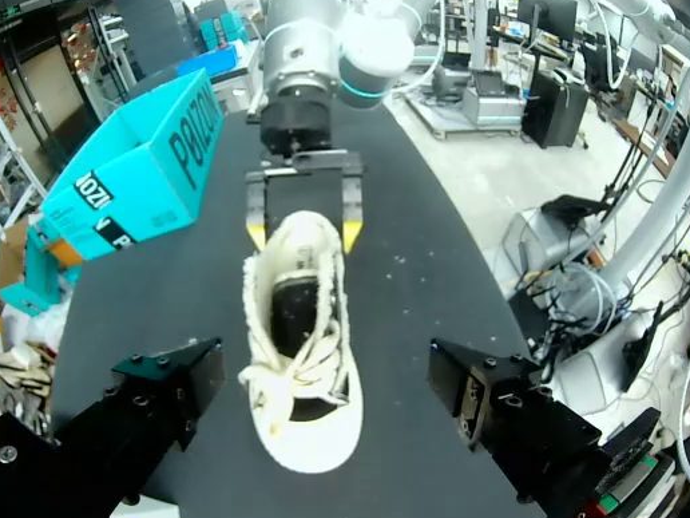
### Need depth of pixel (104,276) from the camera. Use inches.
About 14.1 inches

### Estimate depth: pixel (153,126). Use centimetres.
About 57.1 centimetres

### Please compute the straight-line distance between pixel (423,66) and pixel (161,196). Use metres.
About 3.208 metres

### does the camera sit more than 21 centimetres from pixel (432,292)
Yes

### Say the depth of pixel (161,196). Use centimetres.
About 34.0 centimetres

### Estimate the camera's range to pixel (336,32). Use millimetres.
About 275 millimetres

